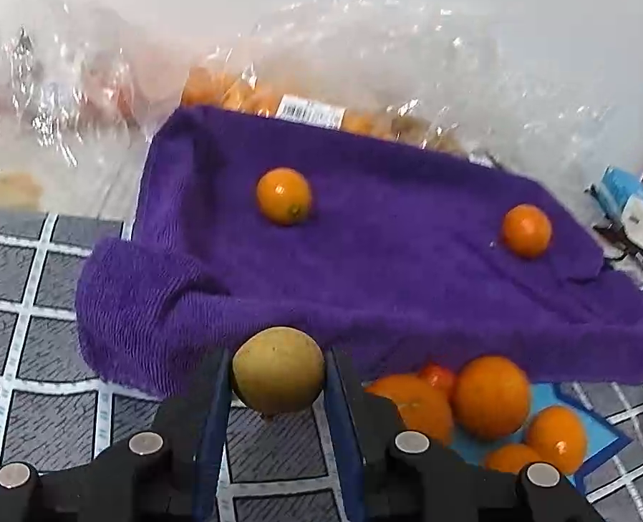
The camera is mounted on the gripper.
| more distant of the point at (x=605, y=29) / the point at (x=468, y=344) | point at (x=605, y=29) |
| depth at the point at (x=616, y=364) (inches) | 9.2 |
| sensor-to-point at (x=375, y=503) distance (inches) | 2.8 |
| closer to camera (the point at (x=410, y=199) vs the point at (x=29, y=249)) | point at (x=29, y=249) |
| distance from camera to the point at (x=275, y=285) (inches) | 8.5 |
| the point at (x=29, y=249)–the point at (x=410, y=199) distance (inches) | 10.7 |
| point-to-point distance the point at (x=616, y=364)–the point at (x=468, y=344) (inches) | 5.5 |
